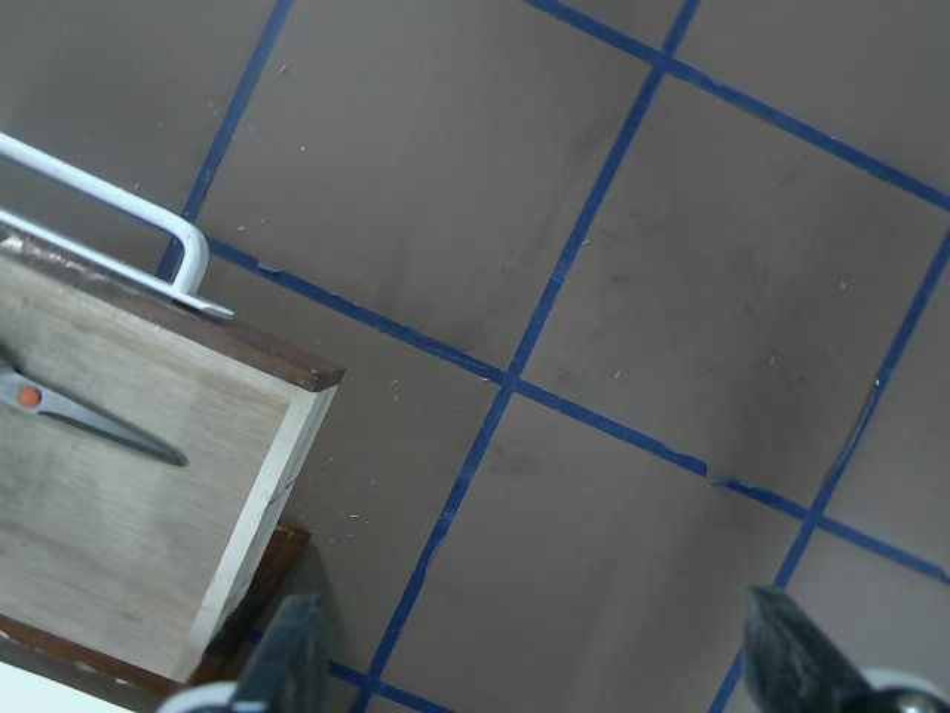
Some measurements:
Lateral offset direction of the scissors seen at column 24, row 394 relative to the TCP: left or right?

left

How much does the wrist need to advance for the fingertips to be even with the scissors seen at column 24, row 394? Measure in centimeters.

17.9

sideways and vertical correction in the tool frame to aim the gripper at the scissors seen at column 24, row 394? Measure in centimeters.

23.8 left, 2.1 up

